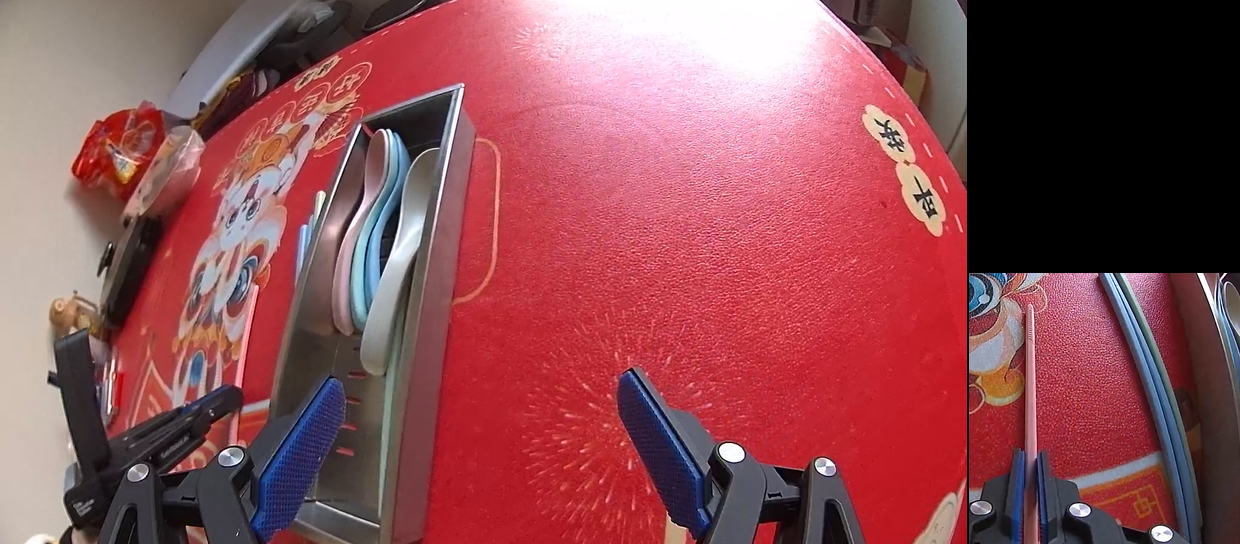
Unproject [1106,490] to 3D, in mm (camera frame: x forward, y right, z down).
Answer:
(138, 2, 43)

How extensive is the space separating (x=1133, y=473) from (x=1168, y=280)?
175mm

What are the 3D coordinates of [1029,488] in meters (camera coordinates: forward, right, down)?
(0.113, -0.032, 0.036)

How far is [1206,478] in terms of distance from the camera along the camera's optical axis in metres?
0.16

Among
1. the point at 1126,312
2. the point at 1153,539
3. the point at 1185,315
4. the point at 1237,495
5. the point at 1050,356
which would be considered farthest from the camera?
the point at 1185,315

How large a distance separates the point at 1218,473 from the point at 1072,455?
88 mm

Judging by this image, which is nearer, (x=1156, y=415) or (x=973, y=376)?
(x=973, y=376)

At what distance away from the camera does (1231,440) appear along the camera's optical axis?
14.1cm

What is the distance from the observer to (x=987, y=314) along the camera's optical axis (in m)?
0.15

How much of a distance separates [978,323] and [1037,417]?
0.229ft

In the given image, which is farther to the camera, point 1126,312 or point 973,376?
point 1126,312

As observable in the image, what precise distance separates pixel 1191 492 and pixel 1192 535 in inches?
1.01

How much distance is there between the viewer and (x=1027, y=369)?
143 millimetres

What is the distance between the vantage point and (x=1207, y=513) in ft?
0.49

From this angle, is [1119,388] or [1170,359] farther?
[1170,359]

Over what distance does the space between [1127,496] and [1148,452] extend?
0.03 m

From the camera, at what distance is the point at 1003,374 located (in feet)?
0.45

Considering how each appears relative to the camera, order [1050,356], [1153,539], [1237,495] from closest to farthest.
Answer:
[1153,539] → [1237,495] → [1050,356]

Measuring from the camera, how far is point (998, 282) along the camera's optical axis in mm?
159

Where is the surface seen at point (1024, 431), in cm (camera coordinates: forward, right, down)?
(13.2, -4.0, 1.2)

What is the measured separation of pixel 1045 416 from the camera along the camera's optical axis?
0.456 ft

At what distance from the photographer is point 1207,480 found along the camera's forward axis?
0.16 metres

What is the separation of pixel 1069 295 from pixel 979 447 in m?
0.12
